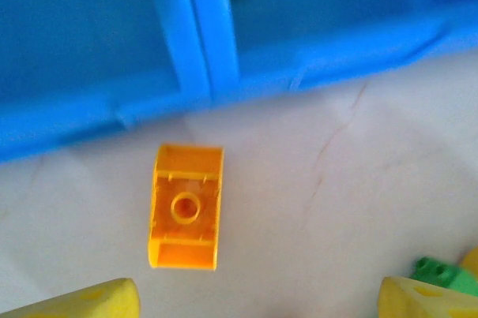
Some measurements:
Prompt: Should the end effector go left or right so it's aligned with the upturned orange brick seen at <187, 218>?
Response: Easy: left.

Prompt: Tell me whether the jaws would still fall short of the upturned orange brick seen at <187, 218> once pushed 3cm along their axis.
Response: Yes.

